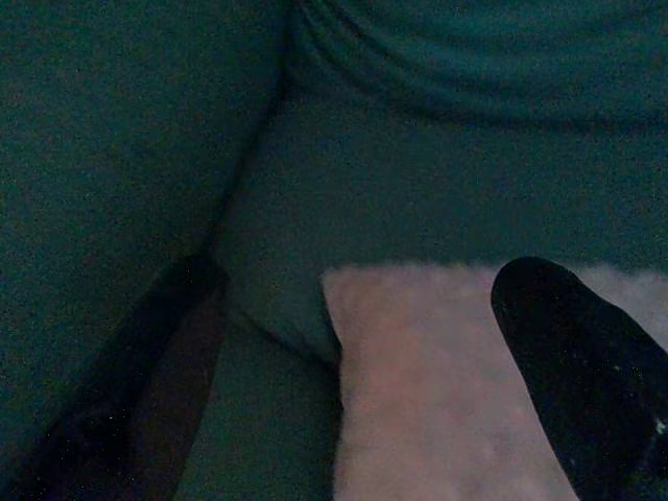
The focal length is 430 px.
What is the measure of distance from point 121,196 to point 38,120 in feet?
0.155

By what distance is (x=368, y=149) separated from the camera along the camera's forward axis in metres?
0.369

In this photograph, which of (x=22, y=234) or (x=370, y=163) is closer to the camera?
(x=22, y=234)

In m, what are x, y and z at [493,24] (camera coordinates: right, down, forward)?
(0.127, -0.189, 0.352)

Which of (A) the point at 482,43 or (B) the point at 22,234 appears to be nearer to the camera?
(B) the point at 22,234

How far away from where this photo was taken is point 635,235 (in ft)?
0.988

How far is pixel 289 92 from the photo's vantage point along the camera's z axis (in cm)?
43.1

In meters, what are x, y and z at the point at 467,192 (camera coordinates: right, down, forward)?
(0.100, -0.046, 0.335)

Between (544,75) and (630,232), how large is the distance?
15.8cm

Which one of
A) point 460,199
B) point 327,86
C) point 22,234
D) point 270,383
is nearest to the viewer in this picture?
point 22,234

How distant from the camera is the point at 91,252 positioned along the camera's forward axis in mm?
200

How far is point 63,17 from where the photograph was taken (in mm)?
201

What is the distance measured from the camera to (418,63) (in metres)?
0.378

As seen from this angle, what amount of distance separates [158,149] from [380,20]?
239 millimetres

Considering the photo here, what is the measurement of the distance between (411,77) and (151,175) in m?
0.256

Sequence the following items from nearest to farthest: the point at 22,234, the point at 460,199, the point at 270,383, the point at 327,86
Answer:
the point at 22,234, the point at 270,383, the point at 460,199, the point at 327,86

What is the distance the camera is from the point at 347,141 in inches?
14.79

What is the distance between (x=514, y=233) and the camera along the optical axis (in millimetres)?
309

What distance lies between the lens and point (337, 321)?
0.868ft

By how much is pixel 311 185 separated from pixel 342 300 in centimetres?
11.1

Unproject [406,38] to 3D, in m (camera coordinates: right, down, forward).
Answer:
(0.058, -0.187, 0.370)

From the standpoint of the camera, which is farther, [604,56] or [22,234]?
[604,56]
